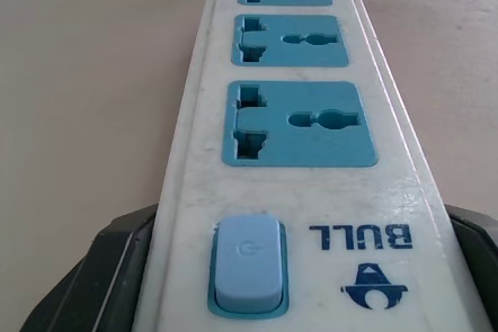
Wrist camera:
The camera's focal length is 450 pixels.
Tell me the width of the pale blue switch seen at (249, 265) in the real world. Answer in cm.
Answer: 1.1
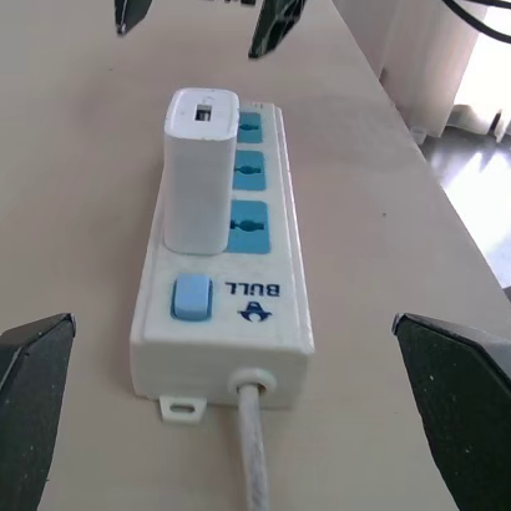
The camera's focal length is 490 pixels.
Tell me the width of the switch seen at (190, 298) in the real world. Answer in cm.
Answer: 1.2
